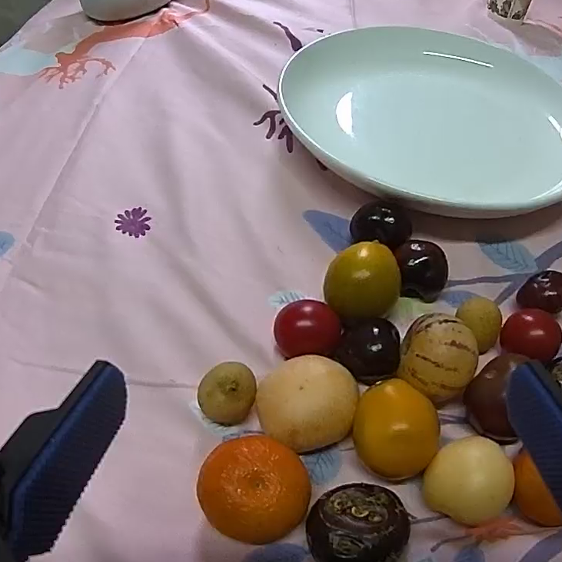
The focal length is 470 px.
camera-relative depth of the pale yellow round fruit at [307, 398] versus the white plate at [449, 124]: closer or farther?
closer
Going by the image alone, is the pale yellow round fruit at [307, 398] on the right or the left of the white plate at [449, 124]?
left
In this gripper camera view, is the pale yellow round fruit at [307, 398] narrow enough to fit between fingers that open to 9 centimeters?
Yes
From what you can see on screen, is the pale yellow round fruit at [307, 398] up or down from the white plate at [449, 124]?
down
